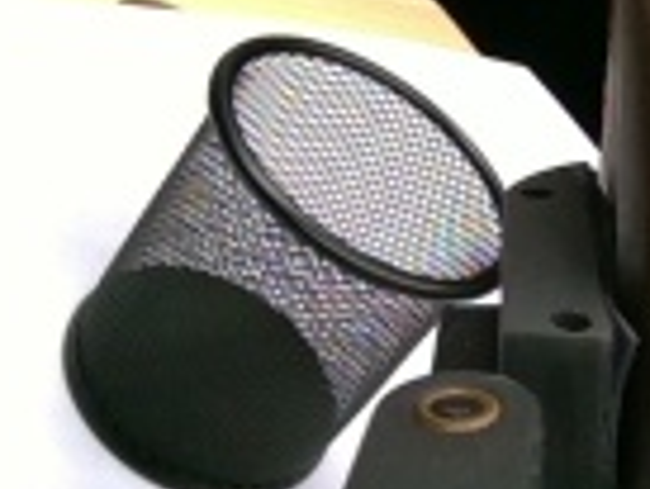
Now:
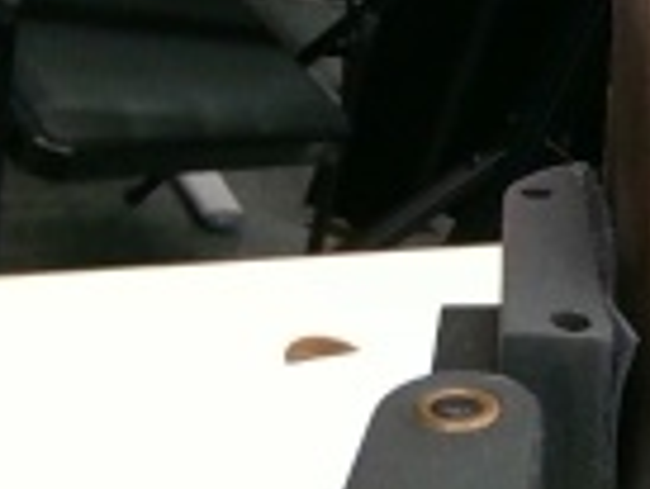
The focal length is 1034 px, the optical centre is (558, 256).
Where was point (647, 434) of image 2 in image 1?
on the gripper
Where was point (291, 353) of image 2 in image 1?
[123, 7]
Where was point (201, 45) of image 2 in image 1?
out of view
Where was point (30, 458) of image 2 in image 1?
out of view
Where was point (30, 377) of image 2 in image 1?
out of view
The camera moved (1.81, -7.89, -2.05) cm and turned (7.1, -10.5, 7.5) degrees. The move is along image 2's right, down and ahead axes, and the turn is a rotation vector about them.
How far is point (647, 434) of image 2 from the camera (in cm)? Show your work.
Match in image 1: it moves with the camera, so can't triangulate
Estimated depth ≈ 9.3 cm
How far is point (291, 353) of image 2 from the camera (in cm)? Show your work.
Match in image 1: (123, 7)
Lens distortion: small
Corrected for the turn = (123, 7) rotated by (-7.1, 10.5, -7.5) degrees = (320, 192)
Disparity in y = 192 - 353 = -161 px
Pixels from centre = 192 - 256 = -64 px
Depth = (focal length · move down - pixels from centre · move ahead) / disparity = (1034 · (-7.89) - (-64) · (-2.05)) / (-161) = (-8158.26 - 131.2) / (-161) = -8289.46 / (-161) = 51.5 cm
